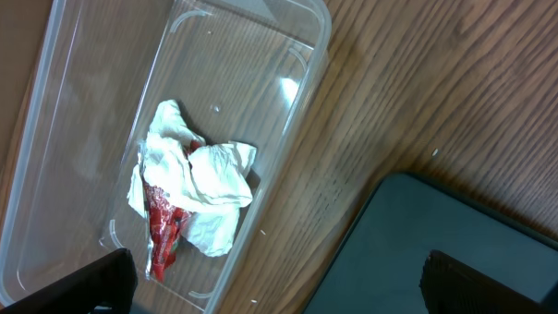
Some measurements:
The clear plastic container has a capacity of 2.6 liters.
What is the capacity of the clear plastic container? 2.6 liters
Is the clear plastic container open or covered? Open
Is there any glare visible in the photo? Yes, there is a bright reflection on the side of the clear plastic container.
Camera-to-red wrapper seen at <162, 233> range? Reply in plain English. Seen from the camera, the red wrapper seen at <162, 233> lies at a depth of 28.1 centimeters.
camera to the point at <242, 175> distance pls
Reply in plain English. From the viewpoint of this photo, the point at <242, 175> is 26.8 centimeters away.
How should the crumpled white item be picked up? Pinch a raised fold gently so that it doesn't tear or slip.
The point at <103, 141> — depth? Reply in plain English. The image puts the point at <103, 141> at a depth of 30.2 centimeters.
